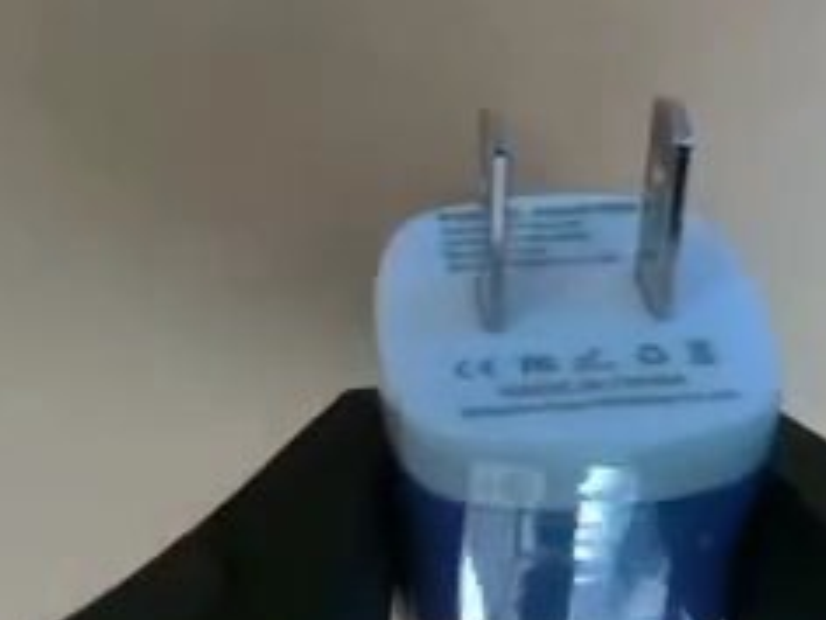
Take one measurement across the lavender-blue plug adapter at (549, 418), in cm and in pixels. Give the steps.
Actual size ~ 2.8 cm
Edge pixels: (393, 440), (774, 387)
Apparent size = sqrt((774 - 393)**2 + (440 - 387)**2) = 385 px
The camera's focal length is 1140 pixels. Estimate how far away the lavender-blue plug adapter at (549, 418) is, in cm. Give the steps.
Distance = focal length * actual size / apparent size = 1140 * 2.8 / 385 = 8.3 cm
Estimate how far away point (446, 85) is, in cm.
11.1
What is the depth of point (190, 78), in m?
0.104
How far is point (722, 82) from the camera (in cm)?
11.8
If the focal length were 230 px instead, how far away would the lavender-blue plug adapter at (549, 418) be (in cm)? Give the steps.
Distance = focal length * actual size / apparent size = 230 * 2.8 / 385 = 1.7 cm
